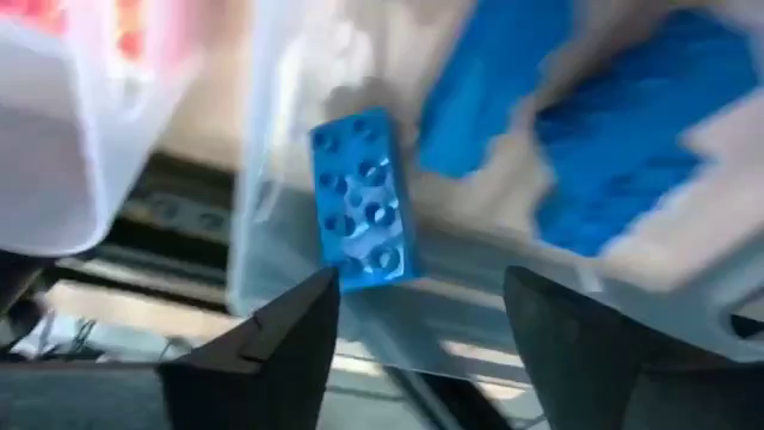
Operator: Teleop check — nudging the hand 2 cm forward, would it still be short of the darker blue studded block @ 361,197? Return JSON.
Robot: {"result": true}
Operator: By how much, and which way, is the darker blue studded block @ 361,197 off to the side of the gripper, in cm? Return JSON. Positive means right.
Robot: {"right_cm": -1.9}
